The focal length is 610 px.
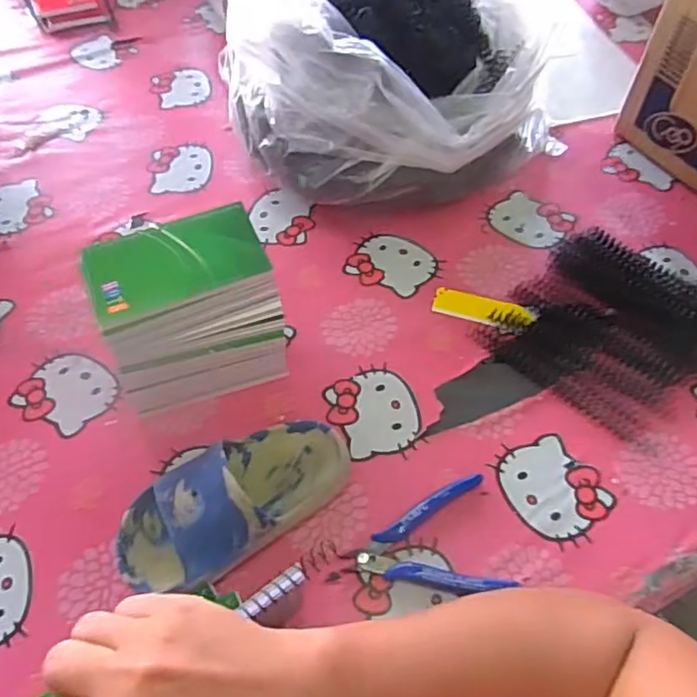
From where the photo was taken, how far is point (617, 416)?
1.645 feet

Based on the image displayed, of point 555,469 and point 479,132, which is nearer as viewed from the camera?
point 555,469

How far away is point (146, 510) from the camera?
45.2cm

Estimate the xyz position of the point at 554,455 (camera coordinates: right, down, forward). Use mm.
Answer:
(165, 86, 489)

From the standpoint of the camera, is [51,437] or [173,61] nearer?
[51,437]

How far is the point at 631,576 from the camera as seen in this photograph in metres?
0.434

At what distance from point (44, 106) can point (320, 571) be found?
672 mm

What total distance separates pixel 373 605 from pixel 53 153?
605mm

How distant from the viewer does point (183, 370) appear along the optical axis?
0.501m

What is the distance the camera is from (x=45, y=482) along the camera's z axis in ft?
1.580

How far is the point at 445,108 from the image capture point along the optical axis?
571 millimetres

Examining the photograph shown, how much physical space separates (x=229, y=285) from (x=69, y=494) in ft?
0.678

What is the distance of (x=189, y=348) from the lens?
1.524 ft

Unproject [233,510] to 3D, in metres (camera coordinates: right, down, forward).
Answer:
(-0.078, 0.111, 0.417)

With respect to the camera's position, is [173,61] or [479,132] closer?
[479,132]

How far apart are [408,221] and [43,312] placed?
0.371m

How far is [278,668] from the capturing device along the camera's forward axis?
256 millimetres

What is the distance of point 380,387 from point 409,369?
1.20 inches

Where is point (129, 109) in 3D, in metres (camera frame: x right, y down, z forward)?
(-0.272, -0.297, 0.759)

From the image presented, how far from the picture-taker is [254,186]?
26.49 inches

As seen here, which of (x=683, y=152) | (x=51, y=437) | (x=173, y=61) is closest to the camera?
(x=51, y=437)

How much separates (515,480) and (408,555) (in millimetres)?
105

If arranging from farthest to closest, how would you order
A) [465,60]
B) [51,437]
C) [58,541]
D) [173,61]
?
[173,61], [465,60], [51,437], [58,541]
